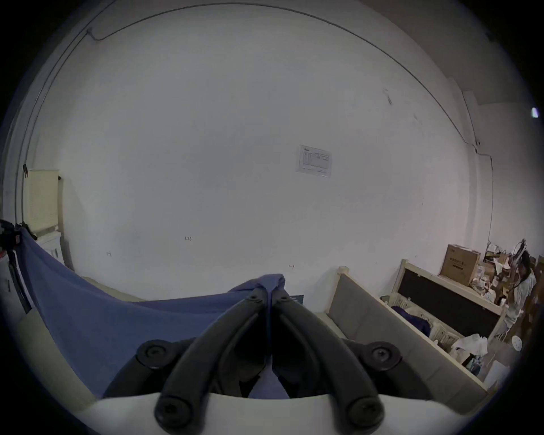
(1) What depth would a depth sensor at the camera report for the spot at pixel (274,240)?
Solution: About 900 millimeters.
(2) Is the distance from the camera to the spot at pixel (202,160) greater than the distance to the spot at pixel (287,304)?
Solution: yep
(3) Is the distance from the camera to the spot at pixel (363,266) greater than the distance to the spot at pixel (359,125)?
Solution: yep
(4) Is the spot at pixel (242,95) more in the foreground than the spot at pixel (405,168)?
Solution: yep
